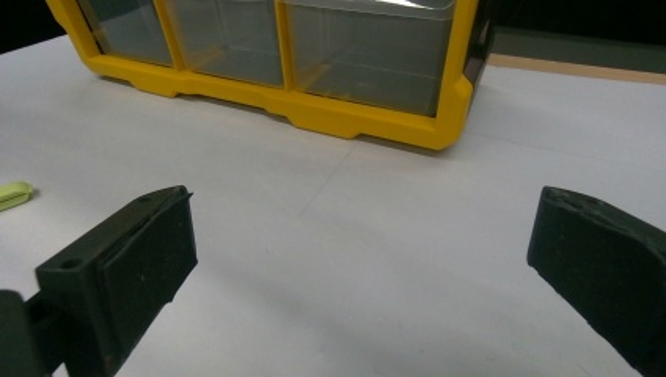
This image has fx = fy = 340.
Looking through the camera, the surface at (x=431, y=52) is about 21 centimetres away.
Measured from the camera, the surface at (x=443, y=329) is 15 centimetres away.
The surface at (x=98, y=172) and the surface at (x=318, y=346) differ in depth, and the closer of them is the surface at (x=318, y=346).
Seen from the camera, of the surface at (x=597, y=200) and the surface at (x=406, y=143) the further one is the surface at (x=406, y=143).
